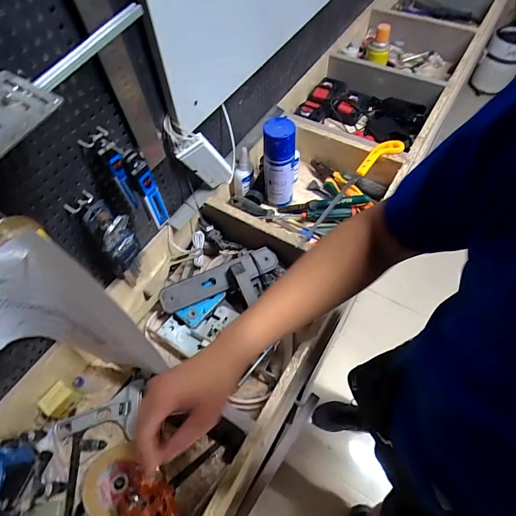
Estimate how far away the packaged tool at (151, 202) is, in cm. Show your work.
Opposite edges: (142, 172), (163, 225)
True size across the line of sight ≈ 7.9 cm
Apparent size = √((163 - 142)² + (225 - 172)²) = 57 px
Focal length ≈ 340 px
Distance from the camera = focal length · true size / apparent size = 340 · 7.9 / 57 = 47.1 cm
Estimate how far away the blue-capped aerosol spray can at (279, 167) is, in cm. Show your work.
Opposite edges: (279, 116), (279, 207)
True size across the line of sight ≈ 19.5 cm
Apparent size = 207 - 116 = 91 px
Distance from the camera = focal length · true size / apparent size = 340 · 19.5 / 91 = 72.9 cm
